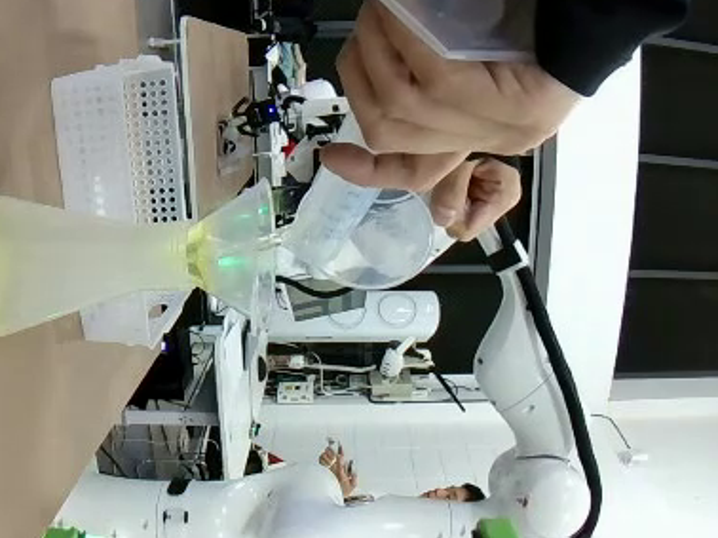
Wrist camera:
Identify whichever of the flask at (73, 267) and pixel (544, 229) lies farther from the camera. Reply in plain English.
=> Measured from the camera, the farther of the flask at (73, 267) and pixel (544, 229) is pixel (544, 229).
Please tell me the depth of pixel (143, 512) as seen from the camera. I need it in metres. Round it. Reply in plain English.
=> In this image, the depth of pixel (143, 512) is roughly 0.8 m.
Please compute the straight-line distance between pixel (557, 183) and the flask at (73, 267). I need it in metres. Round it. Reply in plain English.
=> Going straight from pixel (557, 183) to the flask at (73, 267) covers 4.4 m.
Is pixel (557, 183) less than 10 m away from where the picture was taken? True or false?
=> True
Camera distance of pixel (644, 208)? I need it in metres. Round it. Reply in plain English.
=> Pixel (644, 208) lies at roughly 4.7 m from the camera.
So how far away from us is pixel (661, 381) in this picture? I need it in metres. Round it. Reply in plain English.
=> The depth of pixel (661, 381) is 5.2 m.
